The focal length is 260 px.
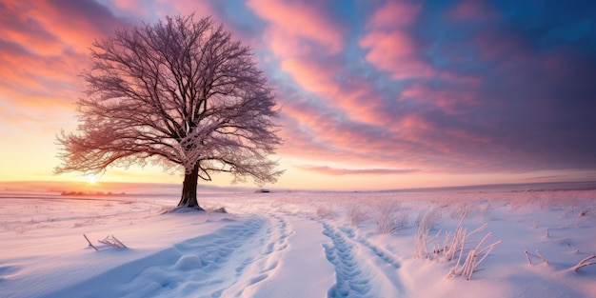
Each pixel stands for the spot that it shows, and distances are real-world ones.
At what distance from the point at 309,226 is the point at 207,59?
8.58 meters

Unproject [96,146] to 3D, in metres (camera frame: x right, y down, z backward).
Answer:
(-8.19, -0.12, -10.45)

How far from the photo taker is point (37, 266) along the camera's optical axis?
3.13m

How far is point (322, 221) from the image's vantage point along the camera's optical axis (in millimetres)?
9617

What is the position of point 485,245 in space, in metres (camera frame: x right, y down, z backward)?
(3.14, 1.62, -4.32)

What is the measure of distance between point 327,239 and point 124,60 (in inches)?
433

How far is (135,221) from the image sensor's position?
875 cm

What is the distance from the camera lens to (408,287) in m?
3.04

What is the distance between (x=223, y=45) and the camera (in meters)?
11.9

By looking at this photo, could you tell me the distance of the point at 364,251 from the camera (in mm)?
4719

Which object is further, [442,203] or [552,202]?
[442,203]

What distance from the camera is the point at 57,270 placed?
3021 millimetres

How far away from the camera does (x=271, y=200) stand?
26594mm

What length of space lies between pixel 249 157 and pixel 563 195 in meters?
18.6

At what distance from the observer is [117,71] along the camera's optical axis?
10883 mm

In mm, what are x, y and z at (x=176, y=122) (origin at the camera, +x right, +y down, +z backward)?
(-5750, -1263, -12172)

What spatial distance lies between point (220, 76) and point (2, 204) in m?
17.2

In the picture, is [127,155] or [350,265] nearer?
[350,265]

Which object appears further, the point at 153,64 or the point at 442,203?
the point at 442,203

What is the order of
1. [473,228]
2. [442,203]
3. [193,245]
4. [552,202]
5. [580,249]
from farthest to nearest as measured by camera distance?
[442,203] → [552,202] → [473,228] → [193,245] → [580,249]

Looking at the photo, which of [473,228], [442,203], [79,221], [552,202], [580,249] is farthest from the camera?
[442,203]

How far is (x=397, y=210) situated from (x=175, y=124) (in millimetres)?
10728

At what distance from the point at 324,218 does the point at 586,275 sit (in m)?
8.30
